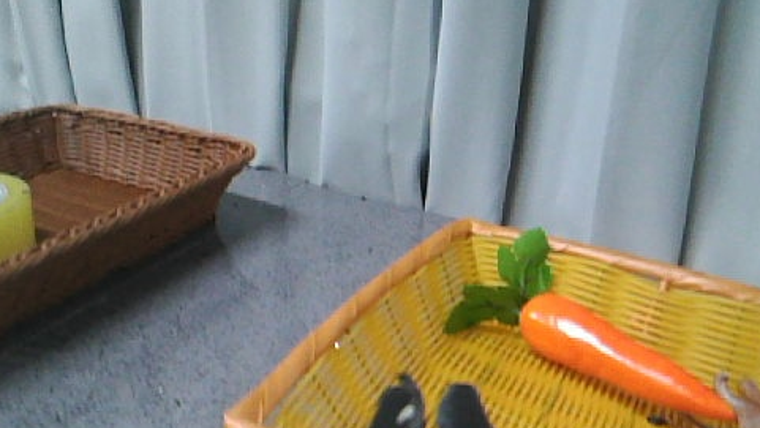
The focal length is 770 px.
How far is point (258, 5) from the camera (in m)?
0.759
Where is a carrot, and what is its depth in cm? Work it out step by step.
Pixel: (607, 356)
Endpoints: (523, 308), (715, 420)
Apparent size = √((715 − 523)² + (420 − 308)²) = 222 px
Physical size ≈ 13.2 cm
Depth = focal length × physical size ÷ apparent size = 770 × 13.2 ÷ 222 = 45.8 cm
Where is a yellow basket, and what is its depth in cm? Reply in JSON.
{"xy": [493, 370], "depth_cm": 49.8}
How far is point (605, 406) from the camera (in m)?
0.473
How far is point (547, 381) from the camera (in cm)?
49.3
